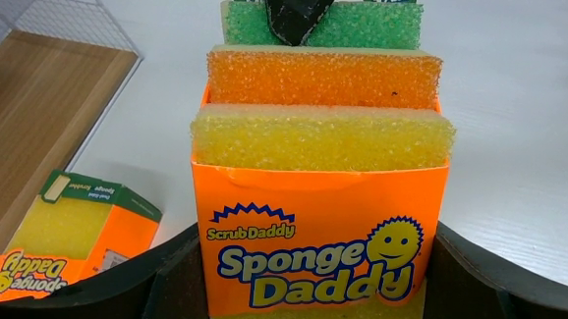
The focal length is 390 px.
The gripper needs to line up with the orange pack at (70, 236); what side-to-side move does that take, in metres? 0.184 metres to the left to line up with the orange pack at (70, 236).
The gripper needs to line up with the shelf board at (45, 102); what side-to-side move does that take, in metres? 0.301 metres to the left to line up with the shelf board at (45, 102).
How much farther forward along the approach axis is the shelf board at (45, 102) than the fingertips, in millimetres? Around 243 millimetres to go.
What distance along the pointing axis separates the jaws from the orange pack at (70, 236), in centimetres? Looks like 6.2 centimetres.
